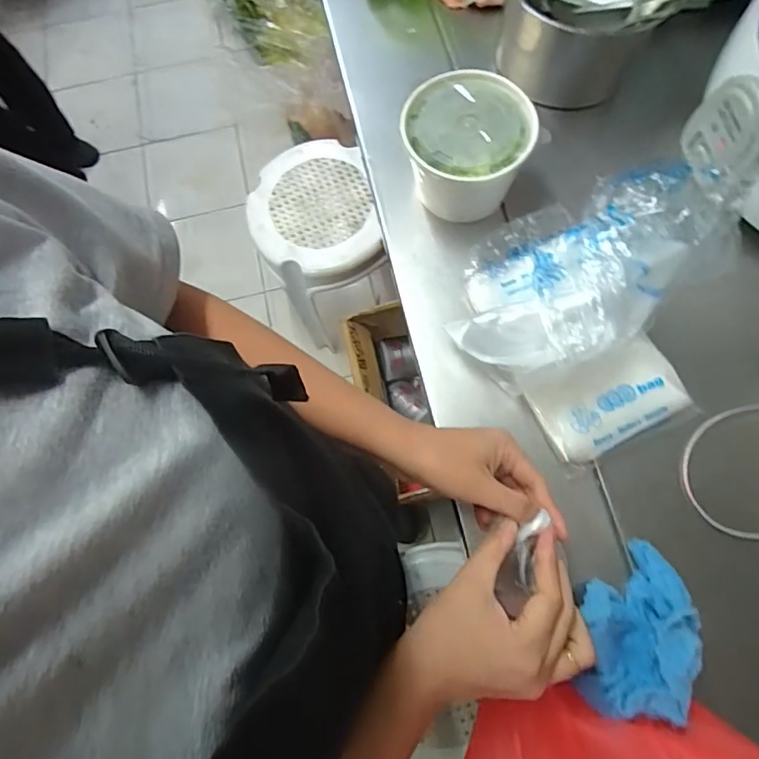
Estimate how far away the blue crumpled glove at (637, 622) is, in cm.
44.1
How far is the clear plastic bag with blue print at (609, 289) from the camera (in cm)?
52.9
